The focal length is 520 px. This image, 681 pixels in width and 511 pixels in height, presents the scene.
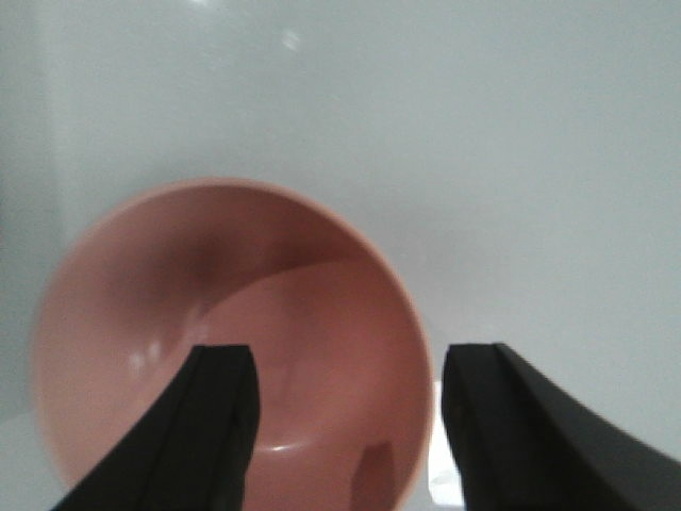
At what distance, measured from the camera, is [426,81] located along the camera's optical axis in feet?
0.769

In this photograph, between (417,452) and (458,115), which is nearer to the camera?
(417,452)

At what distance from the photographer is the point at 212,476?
82 mm

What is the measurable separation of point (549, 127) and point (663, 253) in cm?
7.2

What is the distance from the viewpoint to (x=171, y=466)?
0.081m

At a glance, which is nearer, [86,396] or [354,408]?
[86,396]

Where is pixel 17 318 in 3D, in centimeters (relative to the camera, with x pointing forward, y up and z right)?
(24.9, -3.6, -15.0)

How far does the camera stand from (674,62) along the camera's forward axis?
226mm

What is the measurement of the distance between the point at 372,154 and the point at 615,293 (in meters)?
0.120

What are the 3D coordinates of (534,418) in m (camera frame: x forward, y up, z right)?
(0.087, -0.029, 0.032)

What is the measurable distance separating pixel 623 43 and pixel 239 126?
0.563 ft

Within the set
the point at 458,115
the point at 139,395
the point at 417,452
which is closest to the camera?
the point at 417,452

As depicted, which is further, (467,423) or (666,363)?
(666,363)

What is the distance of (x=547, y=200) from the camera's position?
0.751 ft

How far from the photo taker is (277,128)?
23.9 cm

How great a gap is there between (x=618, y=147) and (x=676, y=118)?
0.027 m

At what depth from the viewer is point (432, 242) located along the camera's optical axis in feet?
0.759

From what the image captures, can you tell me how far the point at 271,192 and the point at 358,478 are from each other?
0.111m

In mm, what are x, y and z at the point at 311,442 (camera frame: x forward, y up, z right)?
(221, -84, -11)

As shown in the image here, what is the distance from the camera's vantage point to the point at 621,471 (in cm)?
7.0

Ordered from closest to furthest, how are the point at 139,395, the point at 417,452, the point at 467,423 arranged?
the point at 467,423 → the point at 417,452 → the point at 139,395

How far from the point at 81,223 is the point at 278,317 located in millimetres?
105

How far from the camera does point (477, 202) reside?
0.757 feet
